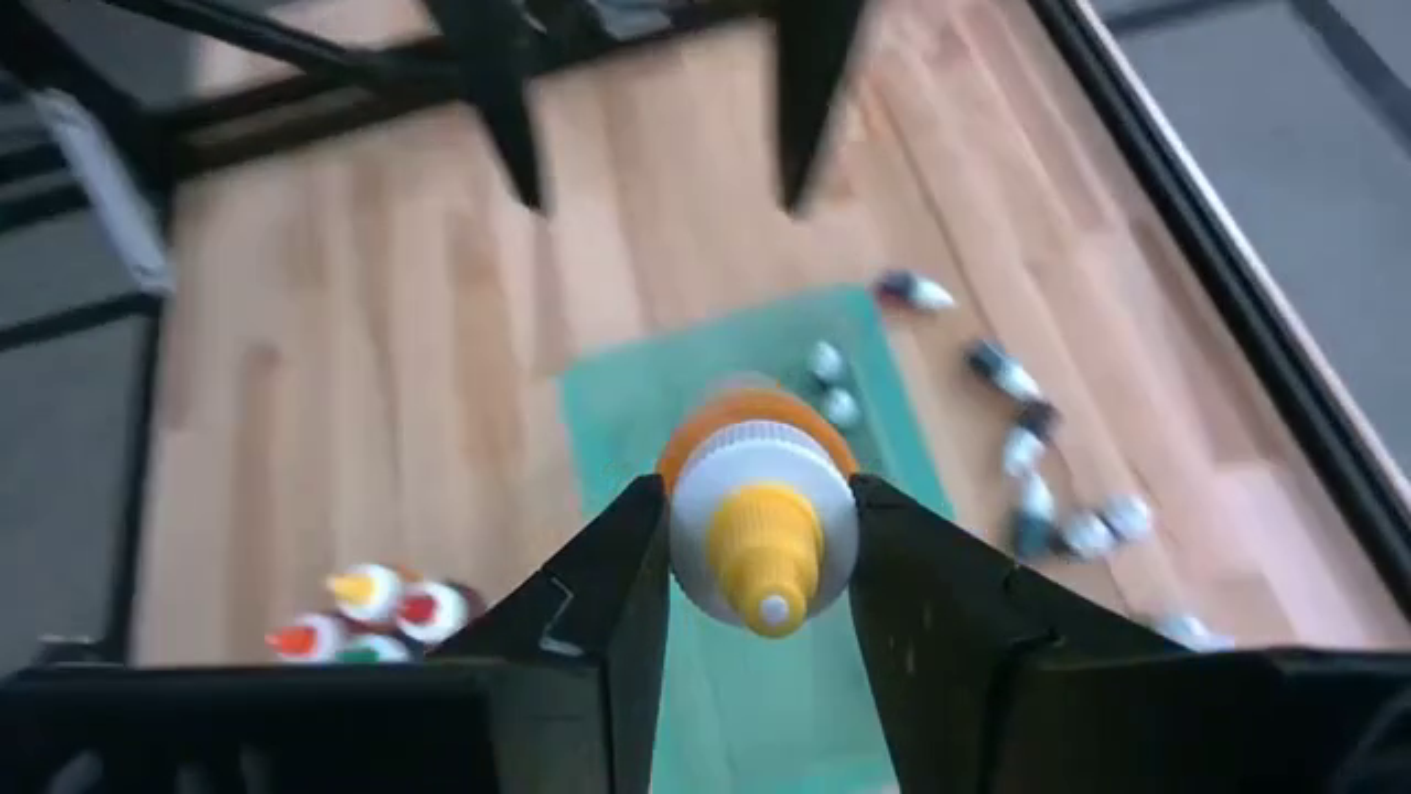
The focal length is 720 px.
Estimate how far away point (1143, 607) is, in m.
0.388
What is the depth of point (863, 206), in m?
0.514
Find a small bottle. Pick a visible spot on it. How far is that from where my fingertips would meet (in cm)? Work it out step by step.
Where the fingertips would meet: pixel (771, 515), depth ≈ 10.9 cm
Small bottle: pixel (997, 367), depth ≈ 43.7 cm
Ahead = object depth - fingertip depth = 43.7 - 10.9 = 32.8 cm
Right of the fingertips ≈ 17.0 cm
Down from the fingertips ≈ -3.4 cm
Straight-line distance = √(ahead² + right² + down²) = √(32.8² + 17.0² + (-3.4)²) = 37.1 cm
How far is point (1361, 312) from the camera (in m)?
1.287
